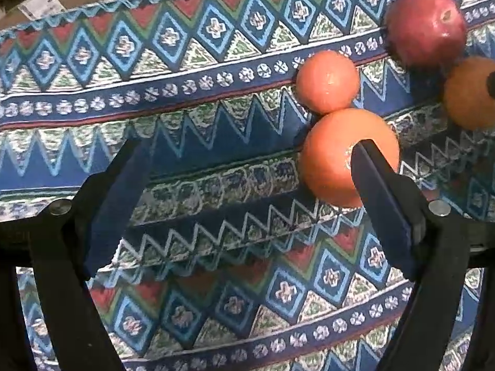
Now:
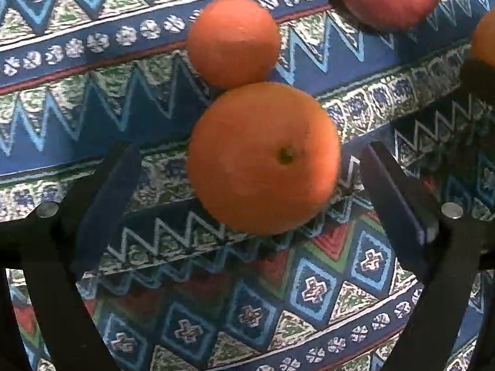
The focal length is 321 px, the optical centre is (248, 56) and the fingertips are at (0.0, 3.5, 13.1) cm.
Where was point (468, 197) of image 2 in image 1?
[486, 194]
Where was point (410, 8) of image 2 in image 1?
[442, 56]
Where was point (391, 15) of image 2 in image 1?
[429, 61]
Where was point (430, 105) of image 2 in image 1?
[457, 125]
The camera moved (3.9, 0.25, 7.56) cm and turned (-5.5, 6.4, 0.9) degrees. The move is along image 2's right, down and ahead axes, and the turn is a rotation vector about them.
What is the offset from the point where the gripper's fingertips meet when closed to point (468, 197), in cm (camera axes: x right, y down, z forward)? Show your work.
In image 1: (486, 194)
Lens distortion: too large to triangulate
Depth by eye ≈ 16.3 cm
Right of the camera ≈ 14.8 cm
Down from the camera ≈ 9.5 cm
Offset = (right, down, depth) − fingertips = (14.8, 9.5, 16.3) − (0.0, 3.5, 13.1) = (14.8, 6.0, 3.2) cm
Between the fingers? no
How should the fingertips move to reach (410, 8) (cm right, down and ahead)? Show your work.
In image 1: (442, 56)
Lens distortion: too large to triangulate
Depth by eye ≈ 15.6 cm
Right of the camera ≈ 8.7 cm
Down from the camera ≈ -2.6 cm
Offset = (right, down, depth) − fingertips = (8.7, -2.6, 15.6) − (0.0, 3.5, 13.1) = (8.7, -6.1, 2.5) cm
Between the fingers? no
